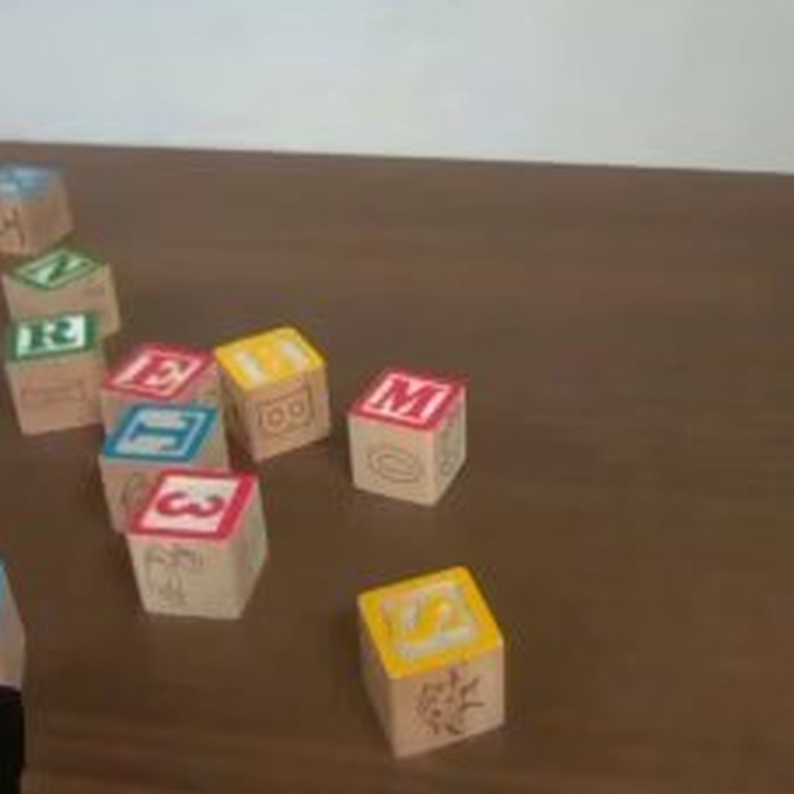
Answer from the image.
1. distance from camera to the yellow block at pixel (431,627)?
29.0 cm
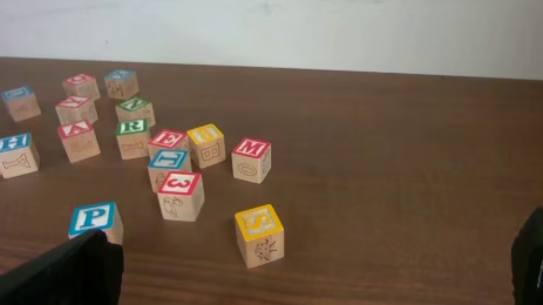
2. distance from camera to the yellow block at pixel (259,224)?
29.0 cm
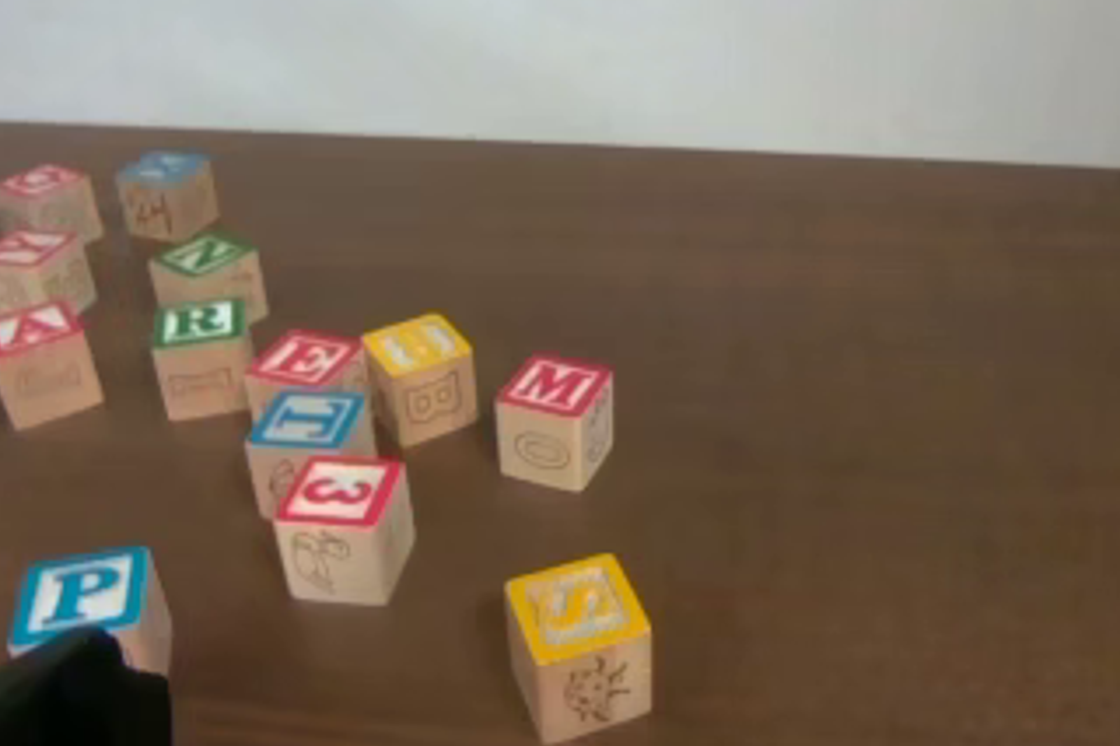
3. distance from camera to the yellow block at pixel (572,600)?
29.5 cm
